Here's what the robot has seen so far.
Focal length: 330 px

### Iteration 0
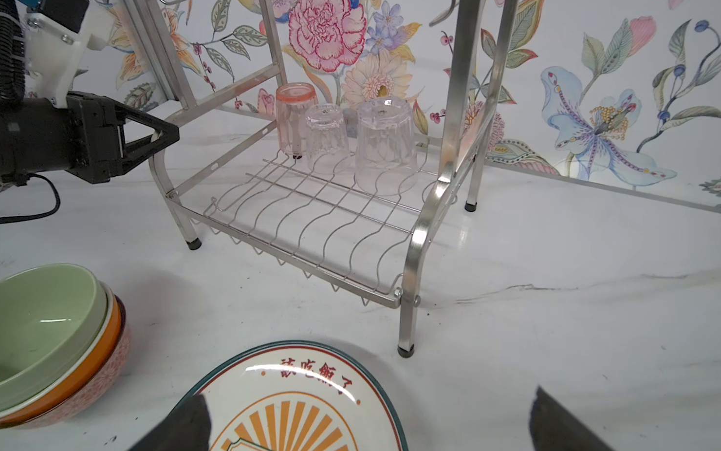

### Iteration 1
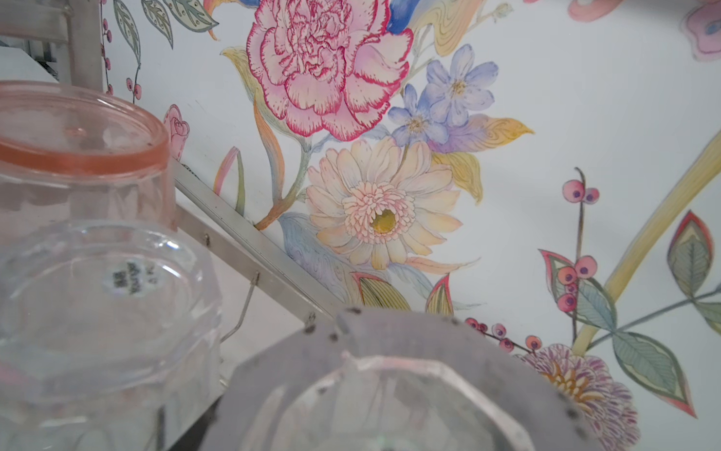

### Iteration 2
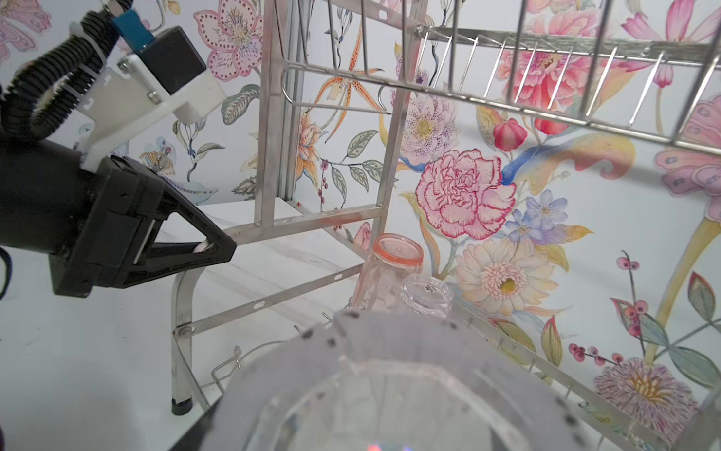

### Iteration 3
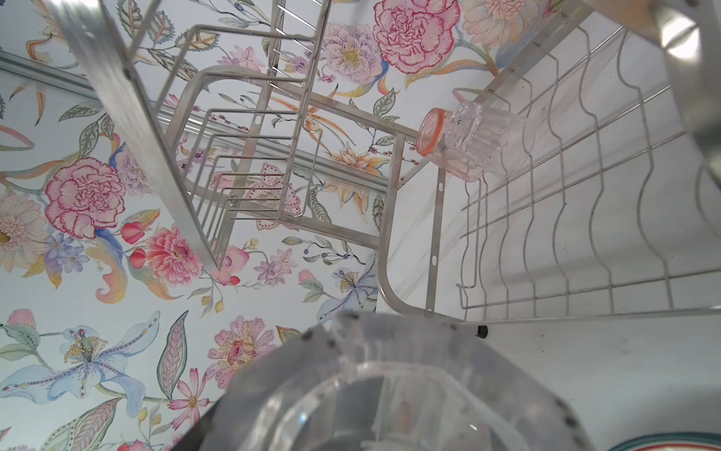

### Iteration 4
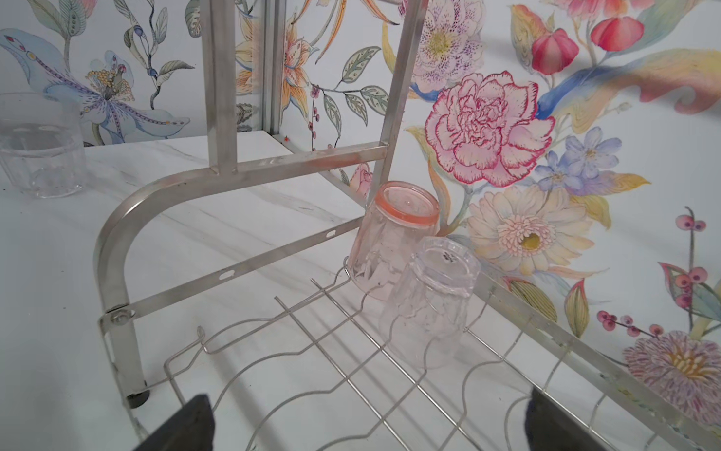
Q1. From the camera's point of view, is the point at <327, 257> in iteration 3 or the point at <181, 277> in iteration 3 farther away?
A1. The point at <327, 257> in iteration 3.

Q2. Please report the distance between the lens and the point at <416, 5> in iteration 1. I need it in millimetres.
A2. 223 millimetres.

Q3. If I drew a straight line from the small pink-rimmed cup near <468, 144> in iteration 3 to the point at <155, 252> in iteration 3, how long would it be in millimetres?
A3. 708 millimetres.

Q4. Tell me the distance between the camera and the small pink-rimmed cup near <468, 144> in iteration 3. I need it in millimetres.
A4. 337 millimetres.

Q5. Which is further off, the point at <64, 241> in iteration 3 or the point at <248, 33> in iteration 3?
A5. The point at <64, 241> in iteration 3.

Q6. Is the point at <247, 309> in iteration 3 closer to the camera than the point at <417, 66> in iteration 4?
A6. No.

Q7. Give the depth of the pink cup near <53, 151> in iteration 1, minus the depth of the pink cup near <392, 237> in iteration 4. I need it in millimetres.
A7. -159 millimetres.

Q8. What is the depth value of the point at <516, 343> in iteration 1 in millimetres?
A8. 240 millimetres.

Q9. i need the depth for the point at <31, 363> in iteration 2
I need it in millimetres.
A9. 304 millimetres.

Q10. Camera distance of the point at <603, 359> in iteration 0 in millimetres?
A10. 312 millimetres.

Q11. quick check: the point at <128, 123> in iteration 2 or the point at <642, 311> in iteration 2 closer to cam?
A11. The point at <128, 123> in iteration 2.

